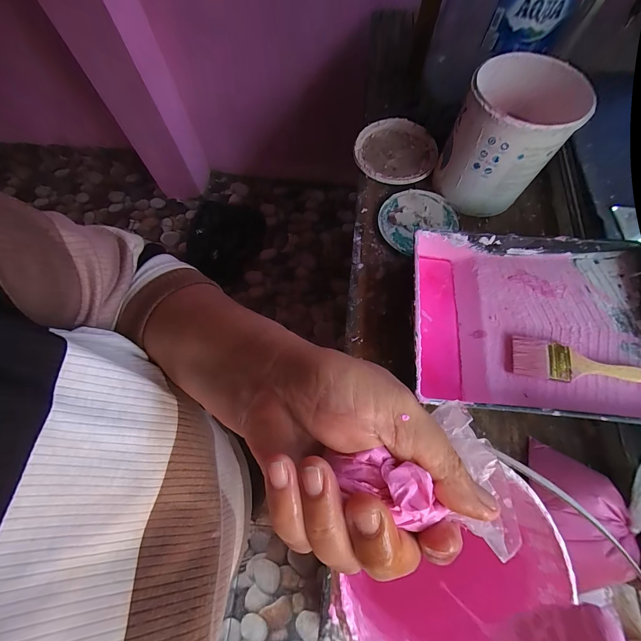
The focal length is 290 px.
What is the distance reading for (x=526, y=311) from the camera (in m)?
0.442

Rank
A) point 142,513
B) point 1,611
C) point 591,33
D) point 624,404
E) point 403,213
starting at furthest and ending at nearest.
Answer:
point 591,33, point 403,213, point 624,404, point 142,513, point 1,611

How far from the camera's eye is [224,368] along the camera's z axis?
6.34 inches

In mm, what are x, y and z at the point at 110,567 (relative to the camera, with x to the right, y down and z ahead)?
(-115, 136, 158)

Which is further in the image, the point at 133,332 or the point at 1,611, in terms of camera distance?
the point at 133,332

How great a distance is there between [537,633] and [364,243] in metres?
0.503

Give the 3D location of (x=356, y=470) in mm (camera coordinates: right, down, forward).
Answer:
(15, 63, 122)

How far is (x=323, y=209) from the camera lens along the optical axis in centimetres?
145.1

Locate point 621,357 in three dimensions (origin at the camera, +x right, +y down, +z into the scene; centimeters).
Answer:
(42.0, 5.2, 40.2)

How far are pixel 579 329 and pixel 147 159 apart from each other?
4.783ft

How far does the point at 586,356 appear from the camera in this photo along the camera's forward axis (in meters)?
0.408

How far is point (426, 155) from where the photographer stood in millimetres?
607

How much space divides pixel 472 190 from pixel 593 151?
0.294 metres

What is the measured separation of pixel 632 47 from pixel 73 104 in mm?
1687

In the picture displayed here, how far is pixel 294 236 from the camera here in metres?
1.290

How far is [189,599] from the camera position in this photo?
176 mm

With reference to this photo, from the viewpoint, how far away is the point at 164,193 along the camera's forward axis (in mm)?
1285

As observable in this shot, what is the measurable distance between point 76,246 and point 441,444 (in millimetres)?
252

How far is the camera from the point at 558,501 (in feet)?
1.152

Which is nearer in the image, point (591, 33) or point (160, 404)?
point (160, 404)

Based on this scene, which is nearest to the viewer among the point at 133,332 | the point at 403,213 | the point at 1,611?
the point at 1,611

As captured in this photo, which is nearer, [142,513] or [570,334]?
[142,513]

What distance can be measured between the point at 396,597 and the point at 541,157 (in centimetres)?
62.7
